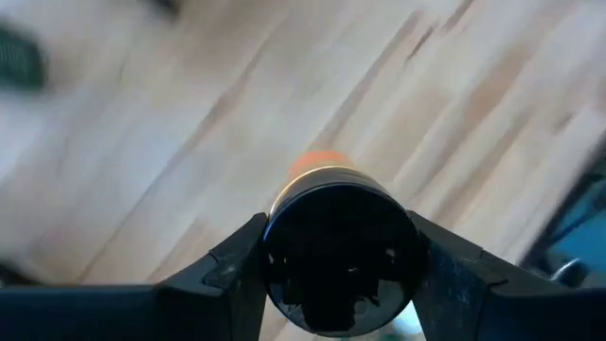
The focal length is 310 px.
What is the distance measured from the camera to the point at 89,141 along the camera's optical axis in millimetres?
247

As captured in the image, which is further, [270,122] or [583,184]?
[583,184]

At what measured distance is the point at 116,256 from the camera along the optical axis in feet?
0.85

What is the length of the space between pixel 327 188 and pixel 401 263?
1.17 inches

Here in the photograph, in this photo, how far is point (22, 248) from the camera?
24.4 cm

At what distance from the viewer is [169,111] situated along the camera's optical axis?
0.26 meters

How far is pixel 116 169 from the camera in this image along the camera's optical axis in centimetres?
25.3

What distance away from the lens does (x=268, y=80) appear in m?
0.27

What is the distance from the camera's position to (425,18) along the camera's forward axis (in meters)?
0.30

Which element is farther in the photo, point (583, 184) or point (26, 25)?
point (583, 184)

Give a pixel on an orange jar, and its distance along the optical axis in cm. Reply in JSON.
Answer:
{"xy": [327, 190], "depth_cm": 8.2}

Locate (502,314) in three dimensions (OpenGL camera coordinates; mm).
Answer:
(36, -26, -56)

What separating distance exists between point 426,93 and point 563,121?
0.18 meters

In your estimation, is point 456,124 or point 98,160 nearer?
point 98,160

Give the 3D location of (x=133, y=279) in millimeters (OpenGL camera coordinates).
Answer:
(-149, -93, -264)

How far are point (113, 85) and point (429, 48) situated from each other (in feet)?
0.94

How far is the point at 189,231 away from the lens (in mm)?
270

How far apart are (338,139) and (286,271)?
217 mm
